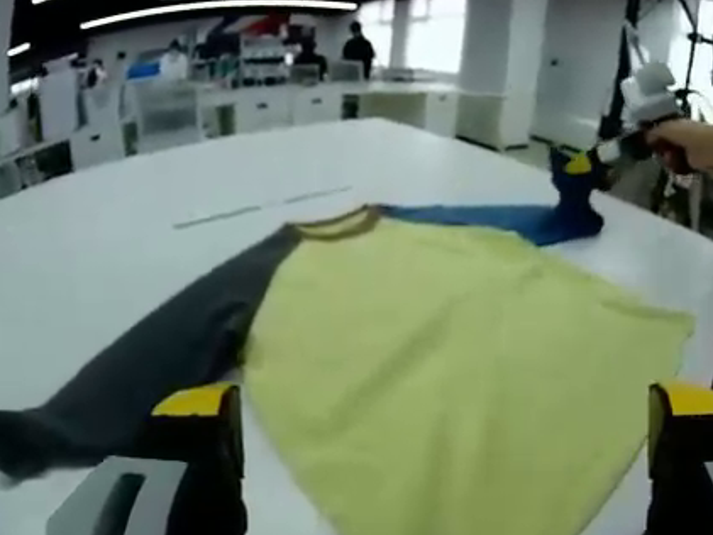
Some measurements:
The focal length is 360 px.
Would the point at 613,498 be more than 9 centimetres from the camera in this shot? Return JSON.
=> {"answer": true}
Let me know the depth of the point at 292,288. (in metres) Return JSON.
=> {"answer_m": 0.344}
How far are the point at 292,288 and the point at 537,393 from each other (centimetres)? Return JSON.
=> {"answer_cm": 23.4}
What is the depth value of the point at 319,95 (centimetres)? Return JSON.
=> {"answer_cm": 240.0}
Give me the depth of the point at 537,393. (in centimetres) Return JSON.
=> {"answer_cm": 22.2}
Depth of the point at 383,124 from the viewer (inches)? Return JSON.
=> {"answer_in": 43.8}
